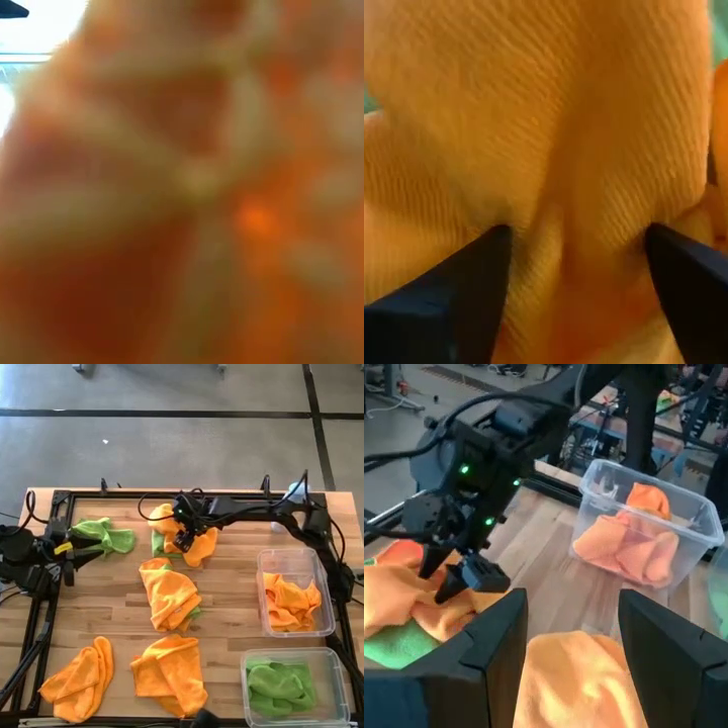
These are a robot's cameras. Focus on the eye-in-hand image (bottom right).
- Distance (the surface at <498, 671>, the green towel at <387, 645>): 14.2 inches
- estimated depth of the surface at <498, 671>: 2.5 inches
- the surface at <424, 408> or the green towel at <387, 645> in front: the green towel at <387, 645>
- the surface at <639, 505> depth: 26.2 inches
- camera range gap the surface at <570, 603> over the surface at <701, 674>: 18.8 inches
